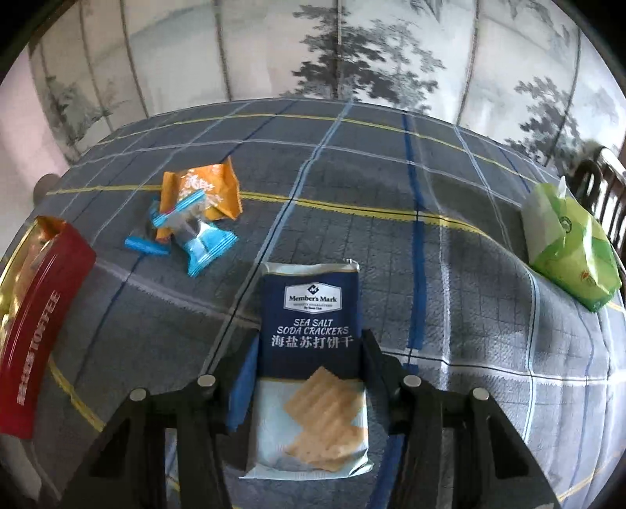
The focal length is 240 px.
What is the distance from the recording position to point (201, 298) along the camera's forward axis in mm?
144

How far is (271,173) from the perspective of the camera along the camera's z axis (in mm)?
222

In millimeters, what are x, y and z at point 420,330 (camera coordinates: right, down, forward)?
(65, 35, 126)

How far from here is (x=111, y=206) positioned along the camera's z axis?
219 mm

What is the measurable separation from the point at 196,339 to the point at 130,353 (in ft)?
0.174

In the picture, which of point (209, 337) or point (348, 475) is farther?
point (209, 337)

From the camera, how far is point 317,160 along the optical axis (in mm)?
235

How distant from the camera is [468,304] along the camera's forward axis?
5.24 inches

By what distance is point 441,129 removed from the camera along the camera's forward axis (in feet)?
1.043

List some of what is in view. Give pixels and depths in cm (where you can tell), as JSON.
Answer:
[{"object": "orange packet", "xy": [207, 192], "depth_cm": 16.7}, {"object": "green tissue pack", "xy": [567, 247]}]

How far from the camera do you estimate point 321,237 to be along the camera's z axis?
17.1 cm

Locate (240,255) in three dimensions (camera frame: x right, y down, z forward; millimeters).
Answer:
(-47, -10, 163)

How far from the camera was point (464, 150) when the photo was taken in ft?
0.900

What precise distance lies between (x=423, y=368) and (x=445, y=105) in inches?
39.11

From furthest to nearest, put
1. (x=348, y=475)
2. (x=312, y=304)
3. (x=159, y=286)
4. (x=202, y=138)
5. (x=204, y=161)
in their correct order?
(x=202, y=138), (x=204, y=161), (x=159, y=286), (x=312, y=304), (x=348, y=475)

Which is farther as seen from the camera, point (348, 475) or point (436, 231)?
point (436, 231)

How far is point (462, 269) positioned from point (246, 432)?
0.565 ft

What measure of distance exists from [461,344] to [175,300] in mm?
185
